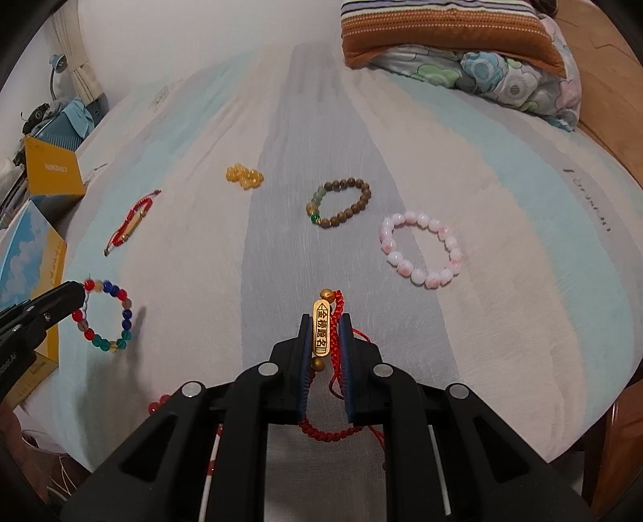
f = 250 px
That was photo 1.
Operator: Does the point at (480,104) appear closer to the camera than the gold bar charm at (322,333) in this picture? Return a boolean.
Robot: False
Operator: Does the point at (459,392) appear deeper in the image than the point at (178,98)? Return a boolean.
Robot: False
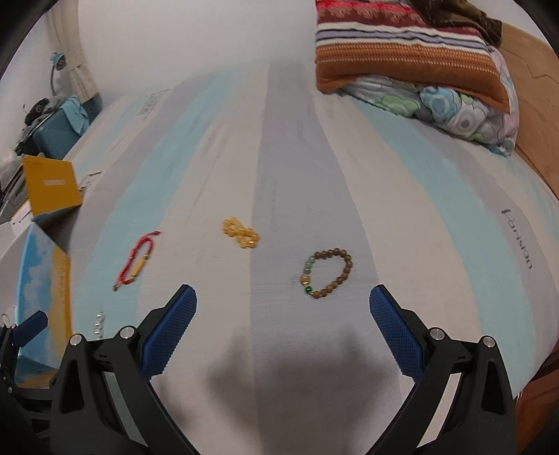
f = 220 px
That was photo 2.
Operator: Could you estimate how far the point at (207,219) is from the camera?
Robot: 29.7 centimetres.
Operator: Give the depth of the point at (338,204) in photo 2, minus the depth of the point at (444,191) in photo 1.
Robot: 7.0 centimetres.
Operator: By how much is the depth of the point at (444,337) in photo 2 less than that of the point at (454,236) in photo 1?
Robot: 14.2 centimetres.
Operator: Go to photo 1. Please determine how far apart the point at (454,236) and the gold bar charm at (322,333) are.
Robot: 15.4 centimetres.
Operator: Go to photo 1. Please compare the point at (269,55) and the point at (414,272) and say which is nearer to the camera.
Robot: The point at (414,272).
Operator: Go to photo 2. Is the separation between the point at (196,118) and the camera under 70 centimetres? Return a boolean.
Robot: True
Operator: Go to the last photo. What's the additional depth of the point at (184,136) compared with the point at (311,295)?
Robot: 25.8 centimetres.
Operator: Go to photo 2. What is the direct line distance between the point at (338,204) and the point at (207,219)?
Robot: 19.0 centimetres.
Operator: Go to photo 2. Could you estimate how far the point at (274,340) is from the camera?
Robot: 19.7 centimetres.
